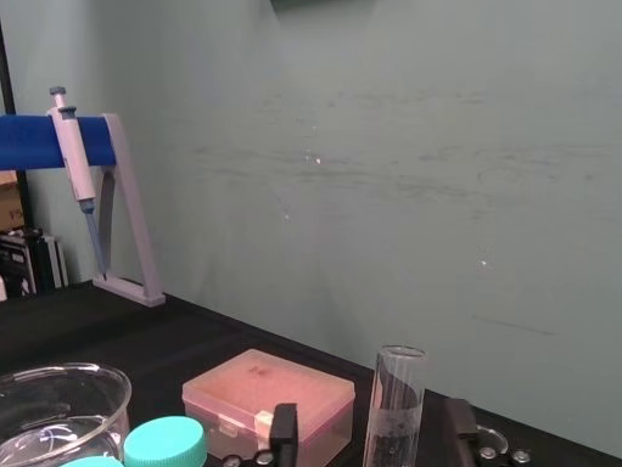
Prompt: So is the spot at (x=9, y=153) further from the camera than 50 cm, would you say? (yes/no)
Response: yes

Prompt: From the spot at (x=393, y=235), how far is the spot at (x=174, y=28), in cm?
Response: 68.2 cm

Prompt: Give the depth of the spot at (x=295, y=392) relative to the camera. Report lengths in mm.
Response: 376 mm

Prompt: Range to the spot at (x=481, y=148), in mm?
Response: 669 mm

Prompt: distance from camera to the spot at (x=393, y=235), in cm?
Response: 79.5 cm

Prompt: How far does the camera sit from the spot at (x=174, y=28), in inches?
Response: 42.2 in

